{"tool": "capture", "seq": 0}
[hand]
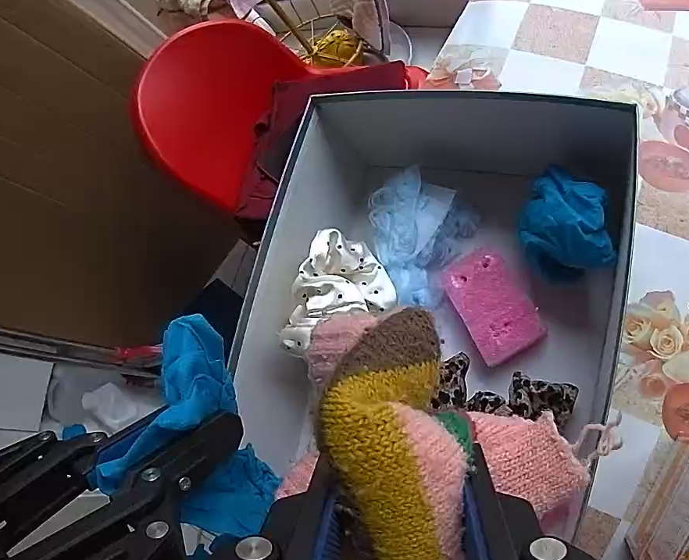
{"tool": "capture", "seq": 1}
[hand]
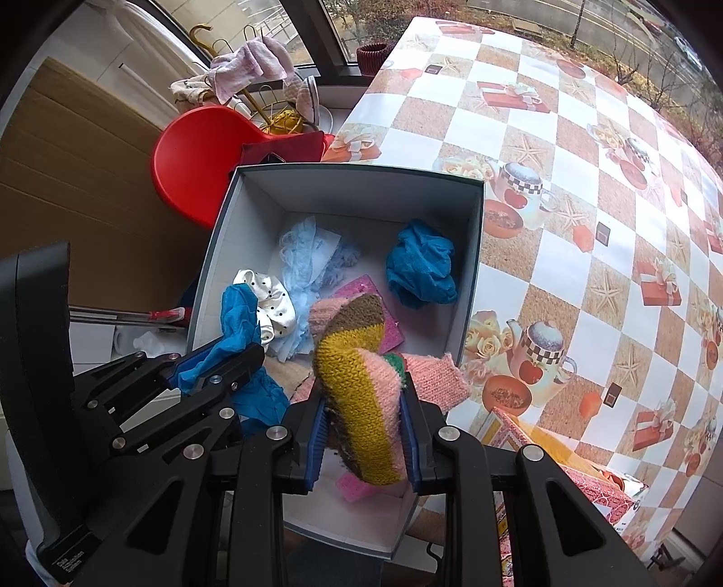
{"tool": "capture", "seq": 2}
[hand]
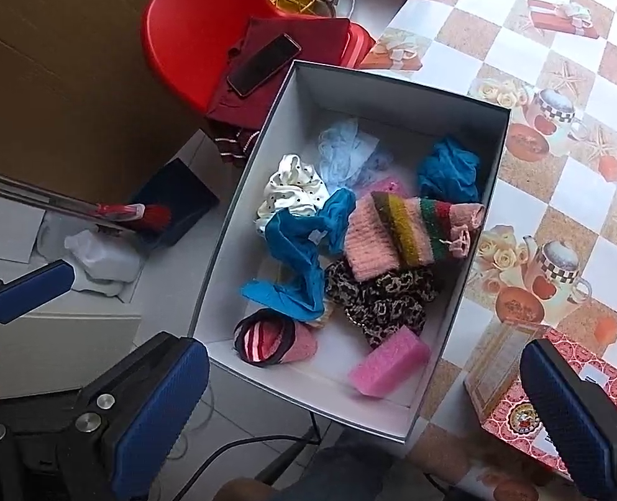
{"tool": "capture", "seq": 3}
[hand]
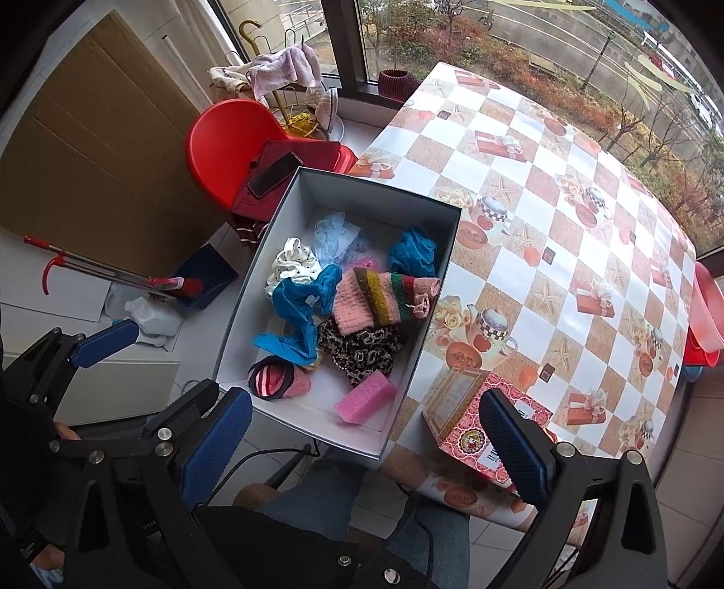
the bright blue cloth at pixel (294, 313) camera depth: 28cm.
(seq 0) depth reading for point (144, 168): 87cm.
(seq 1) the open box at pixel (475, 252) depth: 16cm.
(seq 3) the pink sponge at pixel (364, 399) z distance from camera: 31cm.
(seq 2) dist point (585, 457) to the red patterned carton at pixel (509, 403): 15cm.
